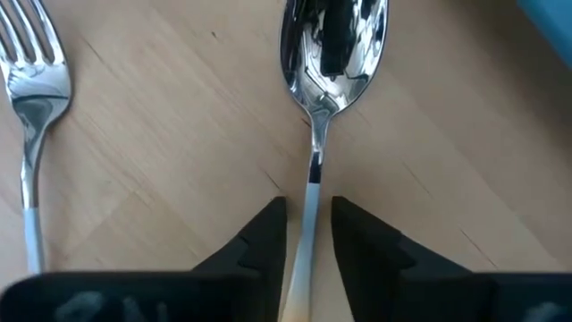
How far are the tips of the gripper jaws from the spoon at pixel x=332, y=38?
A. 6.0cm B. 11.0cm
A
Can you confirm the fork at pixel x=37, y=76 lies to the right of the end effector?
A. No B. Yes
A
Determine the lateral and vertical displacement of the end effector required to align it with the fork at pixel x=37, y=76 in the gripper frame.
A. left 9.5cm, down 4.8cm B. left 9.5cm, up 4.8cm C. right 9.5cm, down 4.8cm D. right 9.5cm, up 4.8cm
B
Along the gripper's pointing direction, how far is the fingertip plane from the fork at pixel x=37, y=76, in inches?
0.2in.
